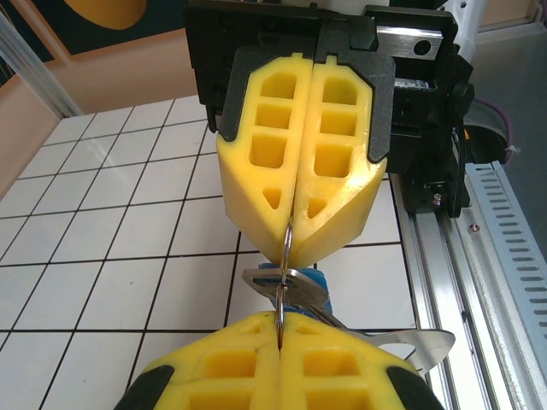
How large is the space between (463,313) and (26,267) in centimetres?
58.7

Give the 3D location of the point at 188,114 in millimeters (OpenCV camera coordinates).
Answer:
(-165, -184, 666)

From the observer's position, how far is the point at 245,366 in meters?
0.073

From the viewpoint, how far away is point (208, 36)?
129mm

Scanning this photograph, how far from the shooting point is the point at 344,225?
10.2cm

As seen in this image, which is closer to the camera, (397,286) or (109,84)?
(397,286)

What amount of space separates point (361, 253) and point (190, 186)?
286 millimetres

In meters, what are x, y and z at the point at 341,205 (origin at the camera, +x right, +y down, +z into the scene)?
(0.019, 0.000, 0.093)

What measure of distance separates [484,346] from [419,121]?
0.260 m

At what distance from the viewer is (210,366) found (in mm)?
72

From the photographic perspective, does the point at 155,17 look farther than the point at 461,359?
Yes

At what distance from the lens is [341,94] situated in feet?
0.363

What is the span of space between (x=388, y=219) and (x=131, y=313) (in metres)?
0.335

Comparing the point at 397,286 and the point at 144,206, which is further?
the point at 144,206

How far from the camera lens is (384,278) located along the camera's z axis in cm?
36.4

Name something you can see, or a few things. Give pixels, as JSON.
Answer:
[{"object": "blue-headed key", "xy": [316, 276]}, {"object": "ring", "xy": [287, 249]}]

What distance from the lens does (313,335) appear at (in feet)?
0.253

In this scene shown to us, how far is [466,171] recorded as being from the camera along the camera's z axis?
1.395 ft
